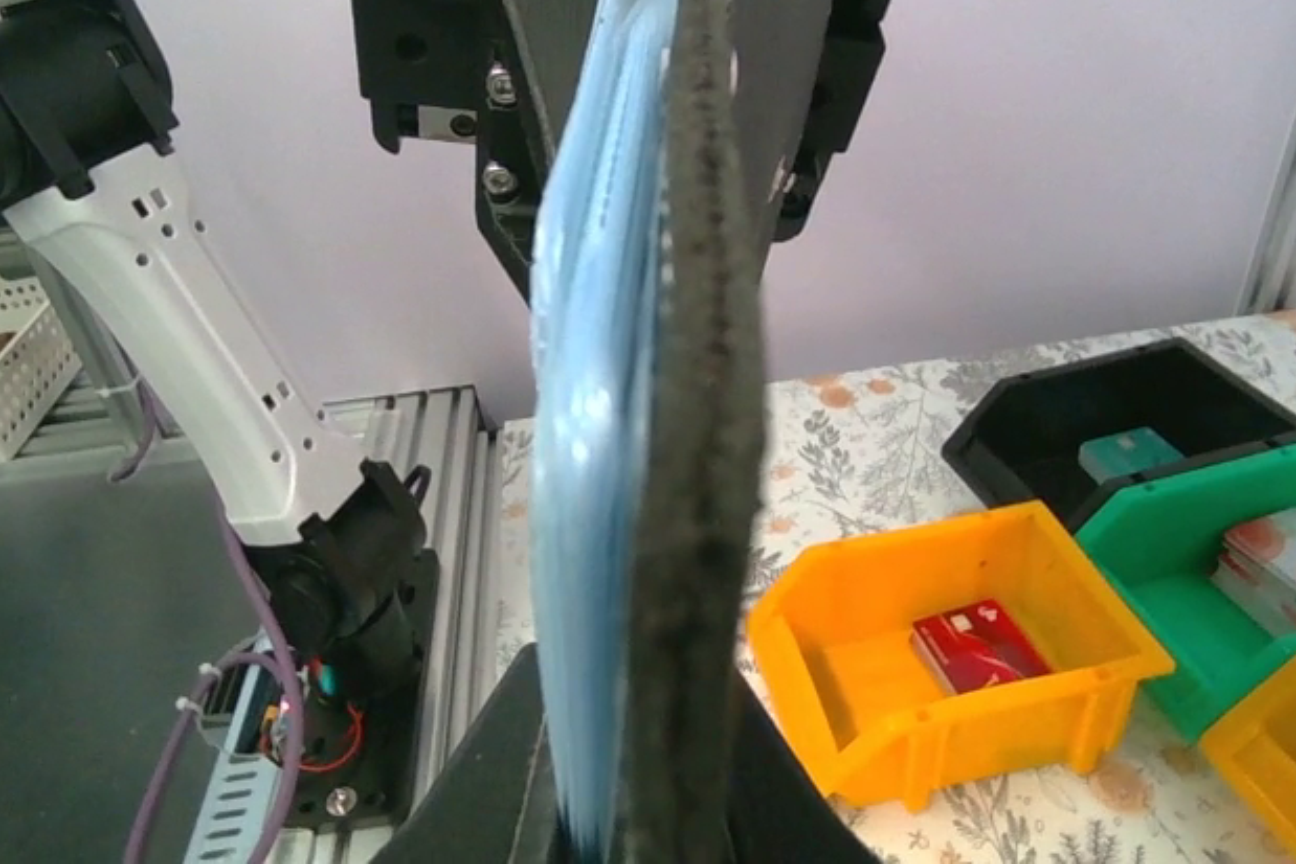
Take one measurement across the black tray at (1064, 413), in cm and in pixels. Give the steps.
Real span ≈ 18.8 cm
Edge pixels: (966, 483), (1240, 377)
Apparent span = √((1240 - 966)² + (483 - 377)²) = 294 px
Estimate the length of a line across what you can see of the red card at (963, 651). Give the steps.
Real span ≈ 6.1 cm
Edge pixels: (924, 663), (1024, 634)
Apparent span = √((1024 - 924)² + (663 - 634)²) = 104 px
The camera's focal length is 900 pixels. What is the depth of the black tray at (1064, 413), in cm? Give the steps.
Depth = focal length × real span / apparent span = 900 × 18.8 / 294 = 57.6 cm
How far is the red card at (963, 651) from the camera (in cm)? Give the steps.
Depth = focal length × real span / apparent span = 900 × 6.1 / 104 = 52.8 cm
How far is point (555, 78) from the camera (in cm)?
13.2
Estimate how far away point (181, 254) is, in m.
0.399
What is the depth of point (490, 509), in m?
0.682
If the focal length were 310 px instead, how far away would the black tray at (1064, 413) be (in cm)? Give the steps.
Depth = focal length × real span / apparent span = 310 × 18.8 / 294 = 19.8 cm
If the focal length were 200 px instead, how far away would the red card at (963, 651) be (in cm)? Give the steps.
Depth = focal length × real span / apparent span = 200 × 6.1 / 104 = 11.7 cm
